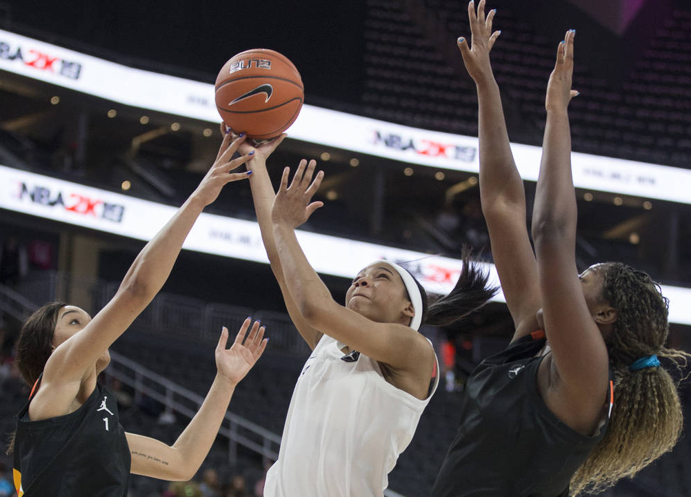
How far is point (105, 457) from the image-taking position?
302 cm

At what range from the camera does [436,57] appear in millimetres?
23437

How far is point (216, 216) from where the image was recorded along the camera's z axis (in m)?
18.1

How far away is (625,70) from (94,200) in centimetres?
1454

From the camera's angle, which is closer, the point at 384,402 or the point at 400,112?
the point at 384,402

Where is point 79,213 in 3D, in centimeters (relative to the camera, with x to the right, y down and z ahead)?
(-523, -68, 1698)

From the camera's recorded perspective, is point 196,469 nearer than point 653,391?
No

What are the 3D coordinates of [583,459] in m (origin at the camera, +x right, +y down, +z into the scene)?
(0.65, 0.58, 2.36)

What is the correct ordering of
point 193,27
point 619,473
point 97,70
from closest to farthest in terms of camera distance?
1. point 619,473
2. point 97,70
3. point 193,27

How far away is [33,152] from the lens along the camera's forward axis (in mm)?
18127

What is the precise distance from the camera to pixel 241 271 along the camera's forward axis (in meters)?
21.5

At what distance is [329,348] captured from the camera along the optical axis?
10.7 ft

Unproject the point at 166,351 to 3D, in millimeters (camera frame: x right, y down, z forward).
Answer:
(-3407, 1950, 16436)

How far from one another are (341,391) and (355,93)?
20.6 metres

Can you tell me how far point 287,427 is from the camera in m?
3.07

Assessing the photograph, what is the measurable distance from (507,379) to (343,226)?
60.3 ft

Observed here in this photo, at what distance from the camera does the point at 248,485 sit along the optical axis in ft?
38.8

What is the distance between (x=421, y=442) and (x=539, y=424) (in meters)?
13.6

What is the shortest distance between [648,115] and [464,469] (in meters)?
22.3

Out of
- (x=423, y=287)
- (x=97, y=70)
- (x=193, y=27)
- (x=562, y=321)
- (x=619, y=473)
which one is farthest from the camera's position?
(x=193, y=27)

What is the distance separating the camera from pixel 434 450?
49.9 ft

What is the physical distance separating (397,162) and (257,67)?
53.2 feet
